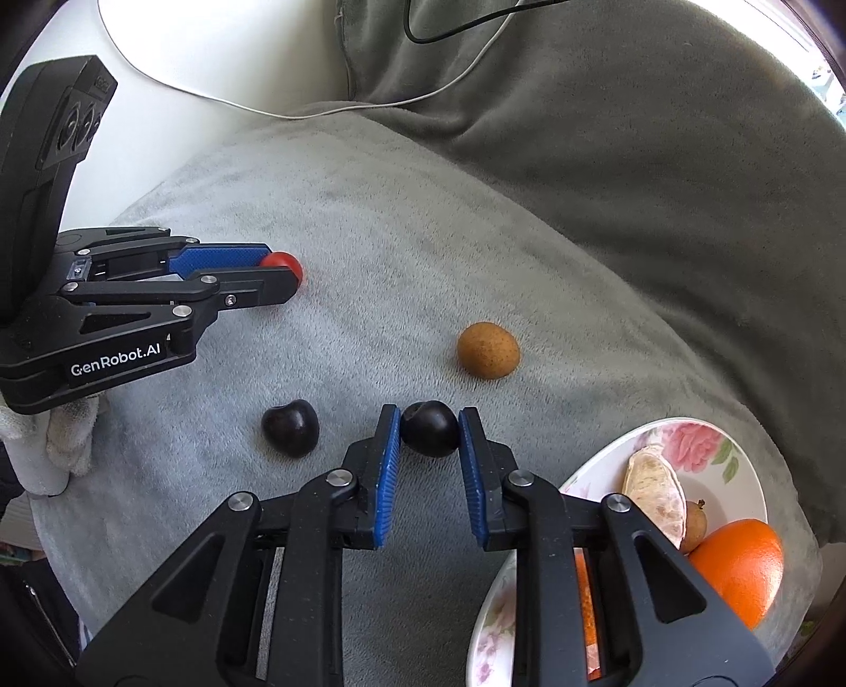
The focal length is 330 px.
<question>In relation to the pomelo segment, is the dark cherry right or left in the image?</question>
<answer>left</answer>
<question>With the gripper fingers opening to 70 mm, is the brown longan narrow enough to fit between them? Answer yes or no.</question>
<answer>yes</answer>
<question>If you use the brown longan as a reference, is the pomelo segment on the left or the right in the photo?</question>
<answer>right</answer>
